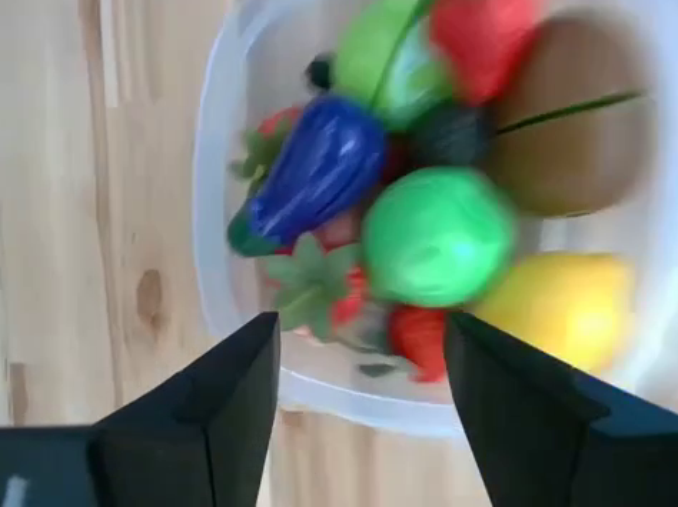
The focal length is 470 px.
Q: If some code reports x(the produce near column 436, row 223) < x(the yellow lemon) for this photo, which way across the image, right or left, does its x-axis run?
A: right
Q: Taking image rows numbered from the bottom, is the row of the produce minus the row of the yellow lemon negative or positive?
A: positive
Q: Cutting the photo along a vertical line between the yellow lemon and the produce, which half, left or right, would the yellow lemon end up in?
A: right
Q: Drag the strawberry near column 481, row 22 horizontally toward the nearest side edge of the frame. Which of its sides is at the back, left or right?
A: left
